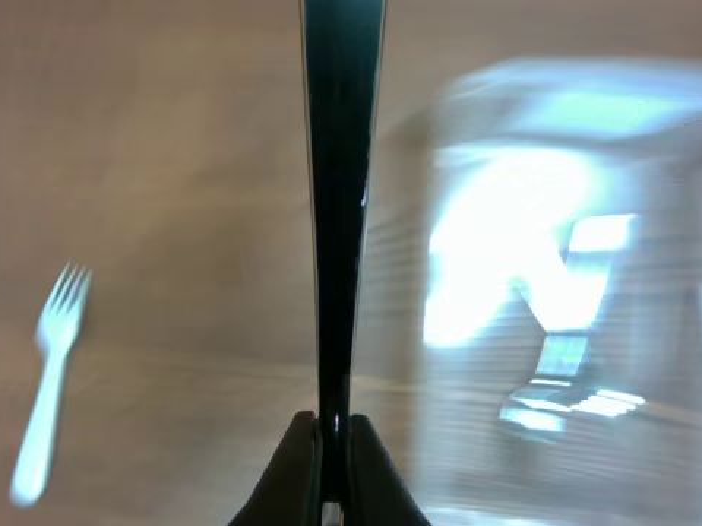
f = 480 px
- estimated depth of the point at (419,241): 334 mm
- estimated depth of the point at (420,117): 334 mm
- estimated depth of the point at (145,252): 326 mm
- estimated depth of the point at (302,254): 331 mm
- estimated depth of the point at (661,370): 341 mm
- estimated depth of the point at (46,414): 322 mm
